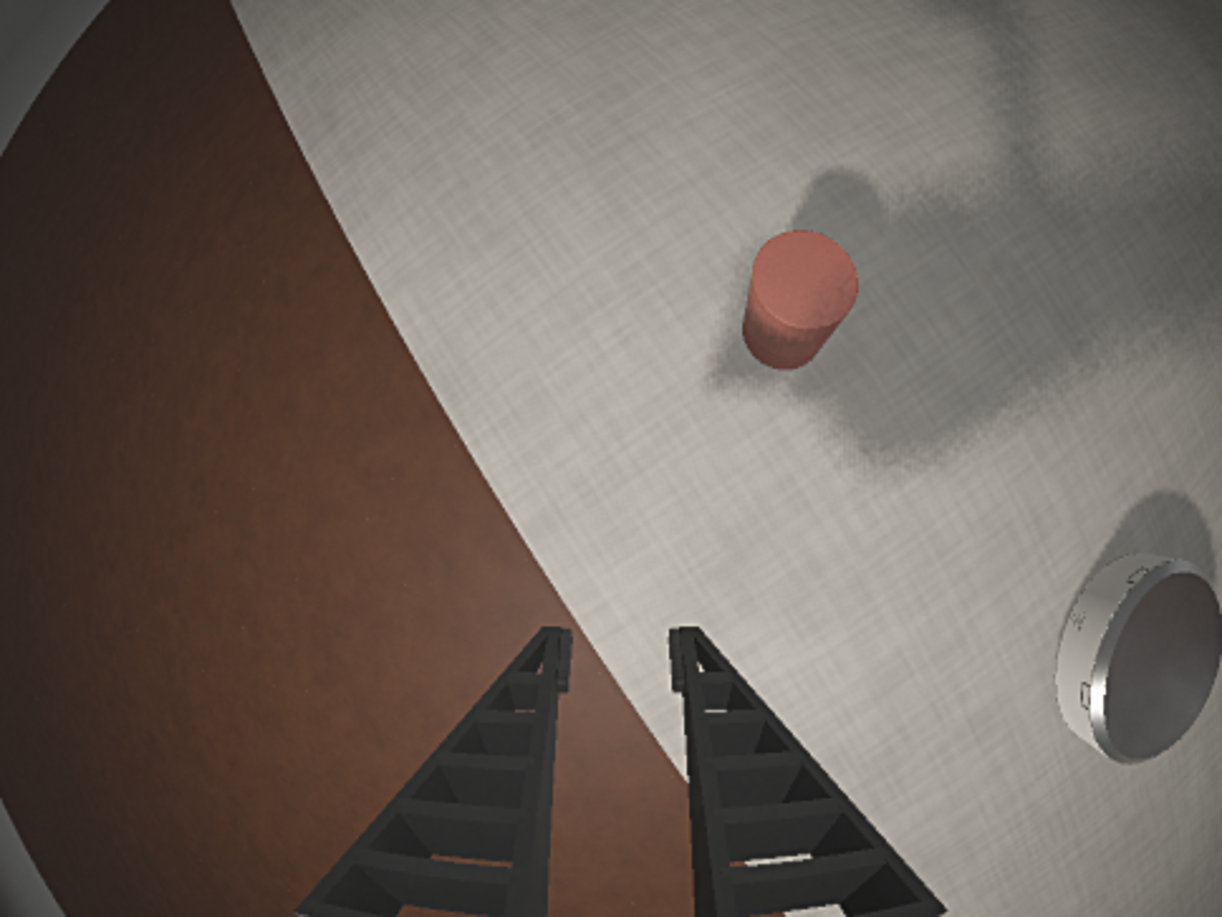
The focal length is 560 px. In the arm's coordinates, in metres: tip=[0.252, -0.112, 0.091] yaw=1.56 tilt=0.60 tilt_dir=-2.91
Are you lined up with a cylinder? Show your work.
Cylinder: pixel (796, 299)
Spot straight below the gripper: (653, 581)
Error right in the picture ≈ 0.045 m
Error up in the picture ≈ 0.085 m
Picture right, in the arm's axes = (cos(yaw), sin(yaw)) = (cos(1.56), sin(1.56)) = (0.011, 1.000)
Picture up, in the arm's axes = (-sin(yaw), cos(yaw)) = (-1.000, 0.011)
Move = error right · picture right + error up · picture up = 0.045 · (0.011, 1.000) + 0.085 · (-1.000, 0.011) = (-0.085, 0.046) m
Goal = tip + move = (0.252, -0.112) + (-0.085, 0.046) = (0.167, -0.066) m
Length of the move = √((-0.085)² + 0.046²) = 0.097 m
Lined up (within 0.02 m)? 0.097 ≥ 0.02, so no
